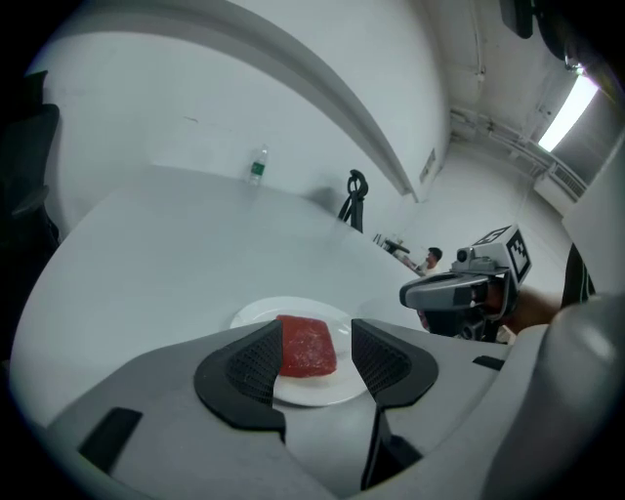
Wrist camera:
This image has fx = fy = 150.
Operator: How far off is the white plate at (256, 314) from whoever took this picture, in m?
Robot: 0.150 m from the camera.
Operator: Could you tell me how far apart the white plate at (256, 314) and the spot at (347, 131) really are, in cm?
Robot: They're about 124.5 cm apart.
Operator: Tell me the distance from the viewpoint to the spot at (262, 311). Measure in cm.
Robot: 15.7 cm from the camera.
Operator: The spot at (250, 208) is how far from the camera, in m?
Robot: Roughly 0.423 m from the viewpoint.
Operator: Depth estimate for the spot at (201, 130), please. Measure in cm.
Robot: 45.5 cm, roughly.
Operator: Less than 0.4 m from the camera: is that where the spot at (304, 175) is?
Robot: No
